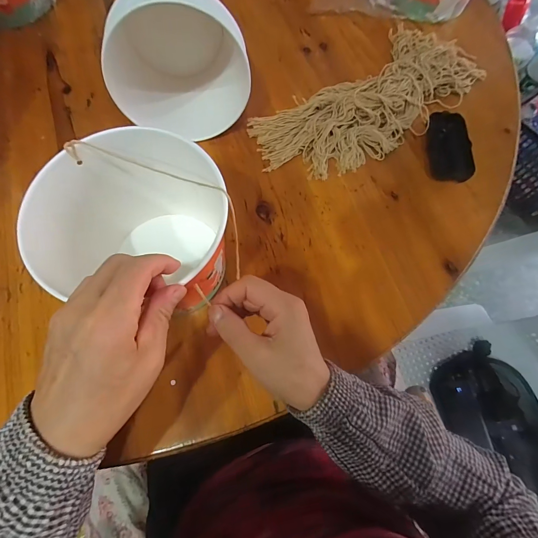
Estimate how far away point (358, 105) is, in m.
0.434
